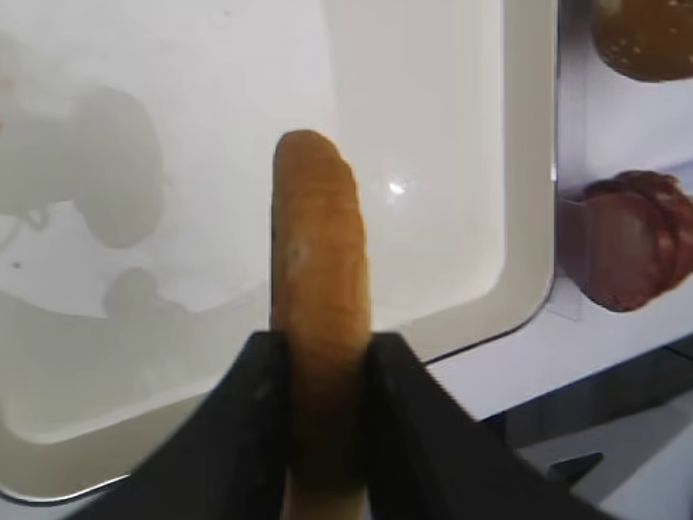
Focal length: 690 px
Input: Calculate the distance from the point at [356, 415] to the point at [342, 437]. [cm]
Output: about 0.4 cm
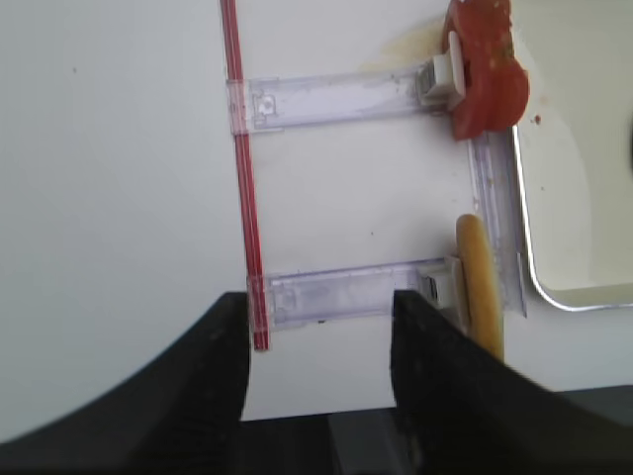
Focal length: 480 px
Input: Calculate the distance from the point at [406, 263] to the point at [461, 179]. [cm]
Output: about 7.1 cm
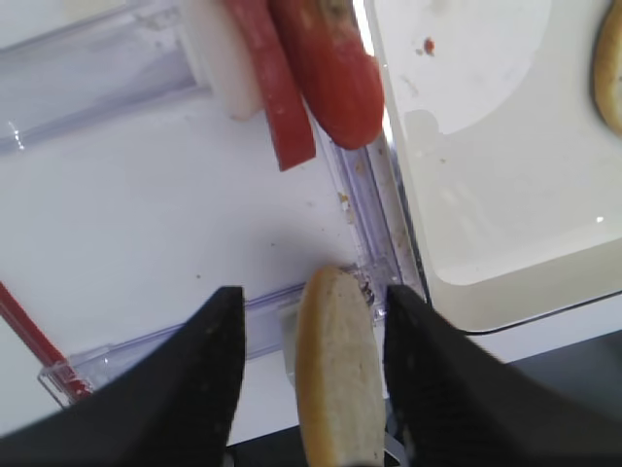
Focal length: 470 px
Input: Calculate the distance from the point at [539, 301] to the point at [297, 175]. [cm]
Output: about 13.1 cm
